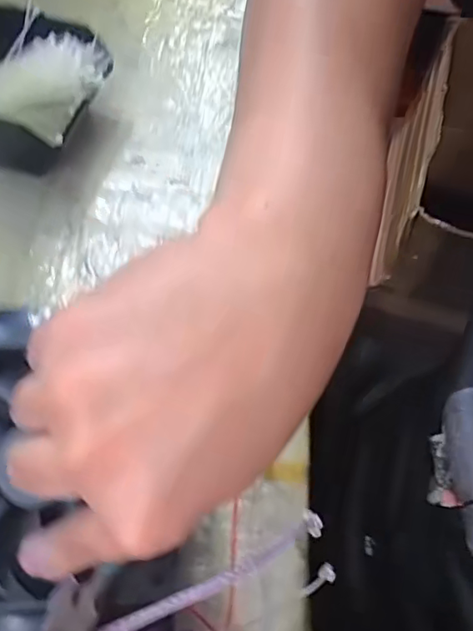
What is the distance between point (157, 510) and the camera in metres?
0.152

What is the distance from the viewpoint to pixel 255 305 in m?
0.162

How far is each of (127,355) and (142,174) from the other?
1.069ft

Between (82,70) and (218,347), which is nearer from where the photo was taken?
(218,347)

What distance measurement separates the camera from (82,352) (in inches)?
6.13

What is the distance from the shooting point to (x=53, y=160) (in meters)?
0.439

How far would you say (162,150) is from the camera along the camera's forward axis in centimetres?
46.9

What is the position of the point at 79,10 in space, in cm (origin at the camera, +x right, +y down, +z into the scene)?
(-15.8, -30.4, 57.3)

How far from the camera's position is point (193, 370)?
0.513 ft

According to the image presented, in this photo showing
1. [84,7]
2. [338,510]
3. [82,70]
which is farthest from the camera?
[84,7]

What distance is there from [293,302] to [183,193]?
29.9 centimetres

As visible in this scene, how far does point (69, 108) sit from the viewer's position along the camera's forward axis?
0.423m

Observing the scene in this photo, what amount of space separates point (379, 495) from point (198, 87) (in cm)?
39.1

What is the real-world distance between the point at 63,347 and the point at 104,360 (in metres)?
0.013

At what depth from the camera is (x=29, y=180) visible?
441 mm

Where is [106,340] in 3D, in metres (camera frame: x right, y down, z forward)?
(-0.038, 0.007, 0.157)

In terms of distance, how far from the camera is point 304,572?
0.987ft

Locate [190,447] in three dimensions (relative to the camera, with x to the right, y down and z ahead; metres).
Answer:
(-0.013, 0.038, 0.156)

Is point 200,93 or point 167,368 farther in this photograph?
point 200,93

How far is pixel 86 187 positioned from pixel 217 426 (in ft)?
1.085

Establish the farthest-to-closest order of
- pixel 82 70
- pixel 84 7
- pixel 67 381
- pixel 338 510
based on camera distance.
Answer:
pixel 84 7
pixel 338 510
pixel 82 70
pixel 67 381

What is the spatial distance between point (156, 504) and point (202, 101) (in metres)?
0.420

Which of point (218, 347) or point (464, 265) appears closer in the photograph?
point (218, 347)
